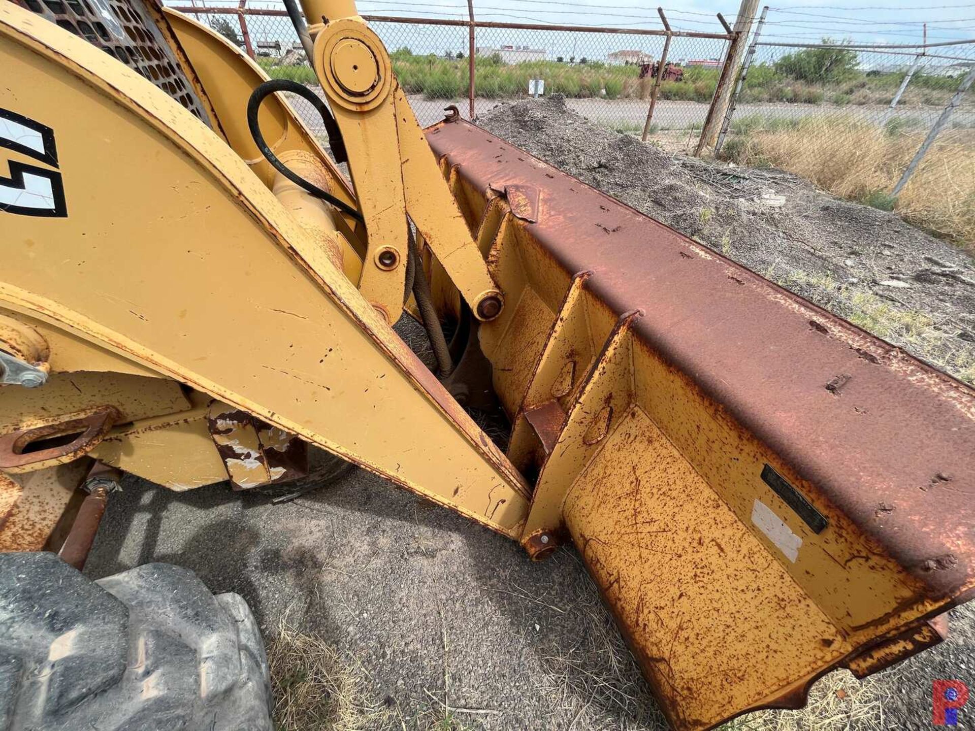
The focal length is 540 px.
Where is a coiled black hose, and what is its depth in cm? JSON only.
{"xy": [328, 129], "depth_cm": 194.8}
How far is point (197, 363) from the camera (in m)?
1.53
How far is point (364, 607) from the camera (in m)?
2.12
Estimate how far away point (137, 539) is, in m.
2.28
